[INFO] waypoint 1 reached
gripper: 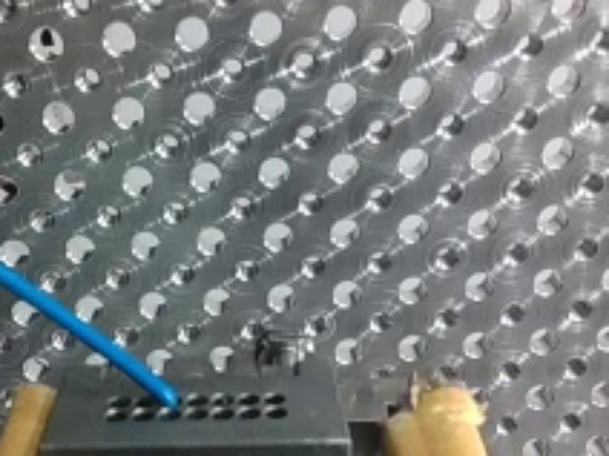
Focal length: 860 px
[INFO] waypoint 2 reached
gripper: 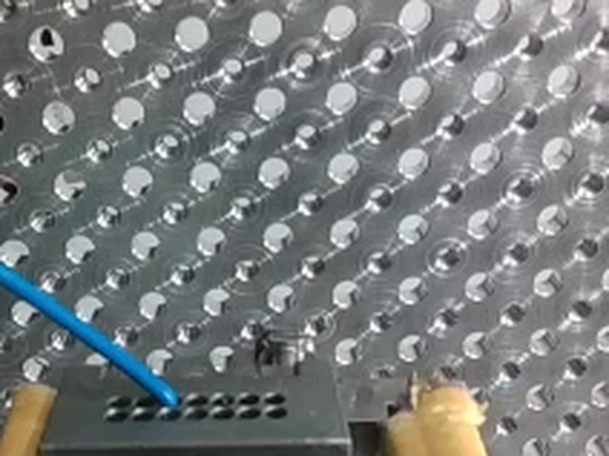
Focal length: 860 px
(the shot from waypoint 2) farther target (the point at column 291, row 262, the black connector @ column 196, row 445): the point at column 291, row 262
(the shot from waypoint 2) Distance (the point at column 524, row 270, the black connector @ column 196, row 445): 173 mm
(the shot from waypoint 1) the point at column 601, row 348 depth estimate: 278 mm
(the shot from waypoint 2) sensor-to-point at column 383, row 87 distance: 248 mm
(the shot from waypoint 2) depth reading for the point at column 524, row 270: 268 mm
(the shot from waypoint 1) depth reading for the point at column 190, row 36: 239 mm
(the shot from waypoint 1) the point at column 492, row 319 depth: 273 mm
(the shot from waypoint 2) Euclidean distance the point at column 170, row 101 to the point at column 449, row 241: 92 mm
